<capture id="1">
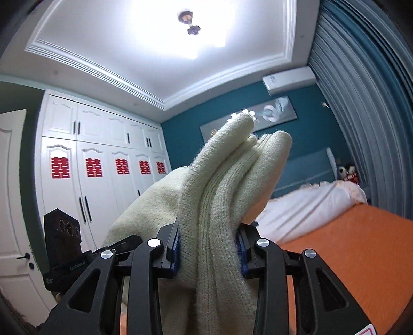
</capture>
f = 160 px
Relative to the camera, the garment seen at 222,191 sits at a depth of 10.0 cm.
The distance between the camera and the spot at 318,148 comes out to 181.4 cm.
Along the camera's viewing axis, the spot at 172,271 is 6.8 cm out.
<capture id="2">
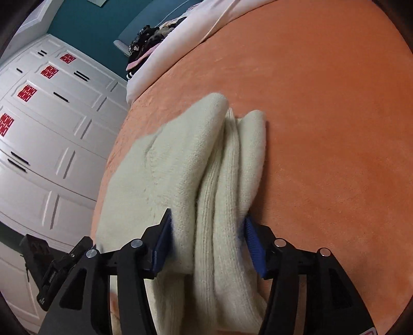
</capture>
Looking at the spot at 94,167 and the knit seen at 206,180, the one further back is the spot at 94,167.
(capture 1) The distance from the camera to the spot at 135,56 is 128.9 cm.
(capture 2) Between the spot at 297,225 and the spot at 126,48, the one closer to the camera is the spot at 297,225.
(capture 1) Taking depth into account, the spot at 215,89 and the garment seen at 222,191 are 246.3 cm apart.
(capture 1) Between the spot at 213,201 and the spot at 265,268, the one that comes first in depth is the spot at 265,268.
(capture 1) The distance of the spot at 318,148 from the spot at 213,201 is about 231.9 cm.
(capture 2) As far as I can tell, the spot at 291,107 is 14.3 cm from the camera.
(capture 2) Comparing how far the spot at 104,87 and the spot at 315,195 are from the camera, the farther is the spot at 104,87.
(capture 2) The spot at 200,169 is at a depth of 12.3 cm.
